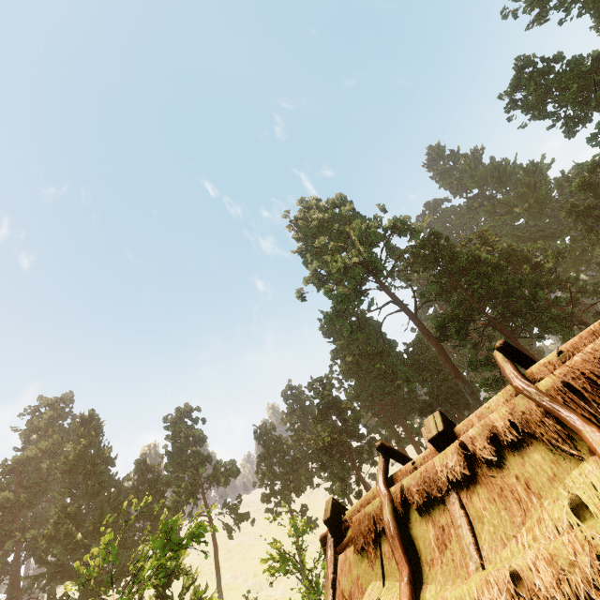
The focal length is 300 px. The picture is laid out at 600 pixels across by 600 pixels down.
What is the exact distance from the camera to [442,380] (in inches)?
1575

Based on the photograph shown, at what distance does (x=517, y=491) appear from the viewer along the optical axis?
2.52m

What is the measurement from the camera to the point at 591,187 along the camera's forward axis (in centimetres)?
3070

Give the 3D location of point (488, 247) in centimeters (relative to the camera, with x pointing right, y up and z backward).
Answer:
(2359, 662, -3747)

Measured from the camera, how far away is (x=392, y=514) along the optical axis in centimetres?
320

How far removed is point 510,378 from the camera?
297cm

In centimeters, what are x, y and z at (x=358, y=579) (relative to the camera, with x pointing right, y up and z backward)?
(67, -318, -341)

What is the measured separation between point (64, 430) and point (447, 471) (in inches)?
2652

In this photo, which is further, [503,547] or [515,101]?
[515,101]

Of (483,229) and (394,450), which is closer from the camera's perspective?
(394,450)

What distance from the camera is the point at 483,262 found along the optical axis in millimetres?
31234

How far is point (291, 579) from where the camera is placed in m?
49.0

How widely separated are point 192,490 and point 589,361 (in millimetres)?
49278

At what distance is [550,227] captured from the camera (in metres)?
58.5

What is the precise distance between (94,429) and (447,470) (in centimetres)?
5386

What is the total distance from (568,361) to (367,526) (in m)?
2.83

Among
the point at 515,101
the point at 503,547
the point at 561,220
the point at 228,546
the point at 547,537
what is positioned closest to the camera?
the point at 547,537

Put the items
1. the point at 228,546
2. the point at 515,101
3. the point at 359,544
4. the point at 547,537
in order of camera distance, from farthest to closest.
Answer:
the point at 228,546, the point at 515,101, the point at 359,544, the point at 547,537

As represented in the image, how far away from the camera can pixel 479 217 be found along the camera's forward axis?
70.2m

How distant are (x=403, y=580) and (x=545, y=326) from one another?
116 ft

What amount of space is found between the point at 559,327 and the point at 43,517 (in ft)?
219

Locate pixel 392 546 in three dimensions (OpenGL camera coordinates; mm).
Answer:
(904, -2408, -2936)
